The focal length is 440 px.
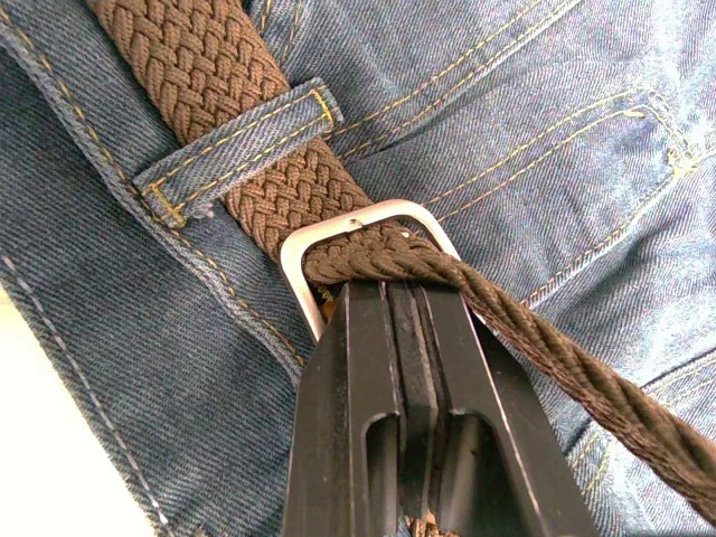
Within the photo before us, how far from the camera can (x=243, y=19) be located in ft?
0.308

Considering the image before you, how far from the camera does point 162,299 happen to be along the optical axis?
0.095 m

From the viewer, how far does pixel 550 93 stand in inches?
5.27

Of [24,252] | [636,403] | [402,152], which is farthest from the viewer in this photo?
[402,152]

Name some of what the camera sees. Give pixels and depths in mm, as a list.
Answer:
- metal buckle (364,229): 95 mm

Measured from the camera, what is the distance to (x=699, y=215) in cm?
15.6

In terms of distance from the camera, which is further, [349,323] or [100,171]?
[100,171]

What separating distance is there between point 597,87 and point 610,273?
0.060 meters

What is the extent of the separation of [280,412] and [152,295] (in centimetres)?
3.8

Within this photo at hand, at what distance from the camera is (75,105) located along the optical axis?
0.088m

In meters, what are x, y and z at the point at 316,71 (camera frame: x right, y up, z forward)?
(-0.011, 0.049, 0.111)

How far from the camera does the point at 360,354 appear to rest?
0.063m

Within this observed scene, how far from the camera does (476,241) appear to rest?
0.118 meters

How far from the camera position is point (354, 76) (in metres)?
0.113

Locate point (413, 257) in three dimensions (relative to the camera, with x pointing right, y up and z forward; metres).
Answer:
(0.010, 0.001, 0.083)

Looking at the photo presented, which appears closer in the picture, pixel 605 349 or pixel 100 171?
pixel 100 171

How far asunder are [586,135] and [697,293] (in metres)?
0.067
